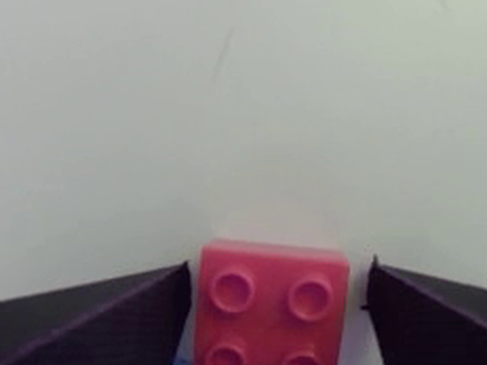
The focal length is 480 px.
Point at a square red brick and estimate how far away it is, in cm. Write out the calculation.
Location: (270, 287)
Edges: (197, 310), (342, 325)
Size in the image = √((342 − 197)² + (325 − 310)²) = 146 px
Actual size ≈ 3.2 cm
Depth = focal length × actual size ÷ size in the image = 480 × 3.2 ÷ 146 = 10.5 cm
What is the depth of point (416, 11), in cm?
12.2
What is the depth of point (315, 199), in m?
0.12
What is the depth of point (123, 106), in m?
0.12
